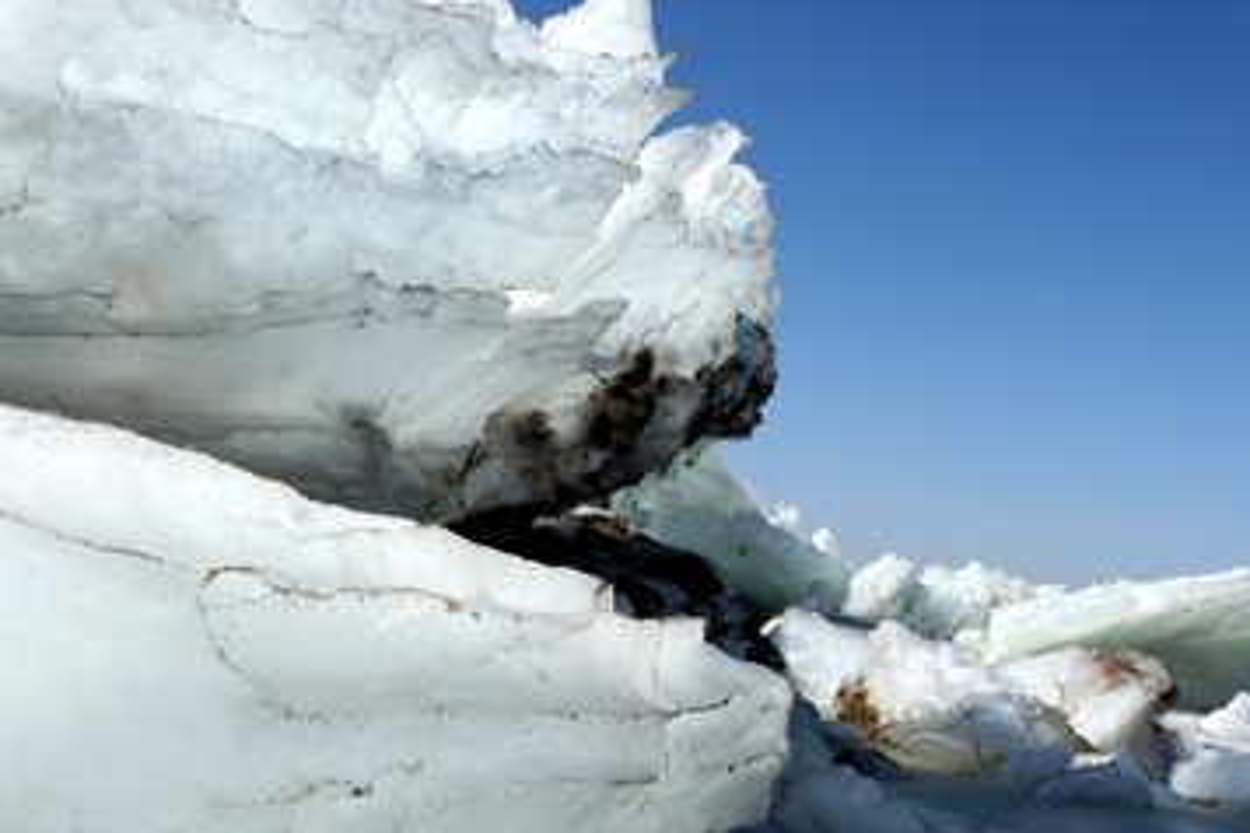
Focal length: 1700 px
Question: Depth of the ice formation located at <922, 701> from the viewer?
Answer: 4.33 m.

